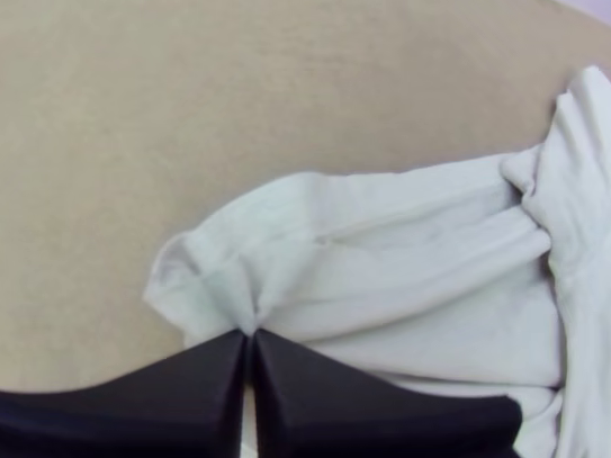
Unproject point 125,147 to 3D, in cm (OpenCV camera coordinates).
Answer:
(-10.2, -4.8, 20.3)

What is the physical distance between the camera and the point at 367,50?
0.245 m

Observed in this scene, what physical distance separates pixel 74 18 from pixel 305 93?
7.47 inches

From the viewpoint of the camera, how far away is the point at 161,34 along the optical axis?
0.229 m

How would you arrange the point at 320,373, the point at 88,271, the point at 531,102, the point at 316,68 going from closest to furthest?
1. the point at 320,373
2. the point at 88,271
3. the point at 316,68
4. the point at 531,102

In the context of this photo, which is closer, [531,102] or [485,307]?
[485,307]

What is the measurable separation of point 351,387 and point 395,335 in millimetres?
147

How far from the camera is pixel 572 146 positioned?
236 mm

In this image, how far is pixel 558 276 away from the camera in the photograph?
0.744 ft

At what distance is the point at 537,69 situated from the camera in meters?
0.272

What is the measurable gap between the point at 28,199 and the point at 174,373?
18.8 centimetres

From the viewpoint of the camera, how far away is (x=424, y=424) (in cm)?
4.3

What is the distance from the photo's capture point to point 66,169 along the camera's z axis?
194 millimetres

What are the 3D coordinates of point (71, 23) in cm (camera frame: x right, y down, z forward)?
(-17.1, -16.0, 22.5)

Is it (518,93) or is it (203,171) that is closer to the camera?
(203,171)

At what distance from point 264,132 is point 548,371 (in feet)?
0.771

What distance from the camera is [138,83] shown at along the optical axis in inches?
8.49

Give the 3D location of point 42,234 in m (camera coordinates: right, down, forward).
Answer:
(-0.147, 0.002, 0.182)

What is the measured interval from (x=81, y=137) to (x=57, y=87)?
51mm

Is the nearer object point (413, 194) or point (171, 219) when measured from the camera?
point (171, 219)

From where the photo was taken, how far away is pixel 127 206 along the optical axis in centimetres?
19.4

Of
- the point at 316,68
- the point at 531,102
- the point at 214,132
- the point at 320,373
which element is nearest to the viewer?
the point at 320,373

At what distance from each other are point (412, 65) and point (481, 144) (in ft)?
0.232
